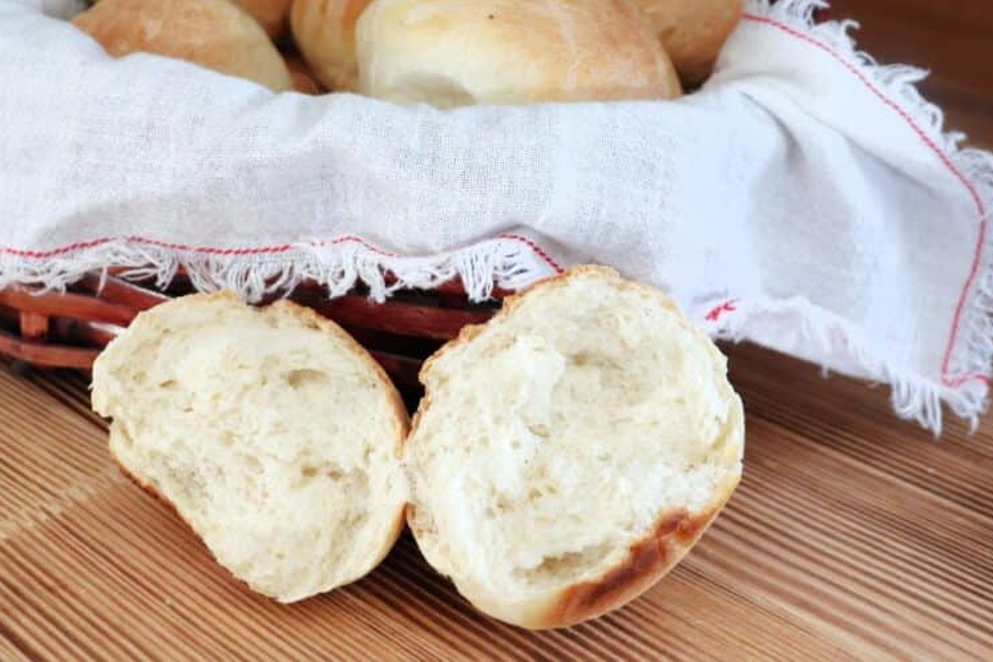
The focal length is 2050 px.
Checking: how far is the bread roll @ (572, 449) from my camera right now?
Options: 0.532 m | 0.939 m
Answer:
0.532 m
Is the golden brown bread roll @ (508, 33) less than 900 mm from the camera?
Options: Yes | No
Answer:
Yes
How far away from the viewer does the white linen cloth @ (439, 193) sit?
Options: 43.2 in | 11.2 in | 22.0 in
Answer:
22.0 in
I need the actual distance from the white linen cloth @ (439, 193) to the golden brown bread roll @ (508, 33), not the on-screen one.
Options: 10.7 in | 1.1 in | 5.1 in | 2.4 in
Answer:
2.4 in
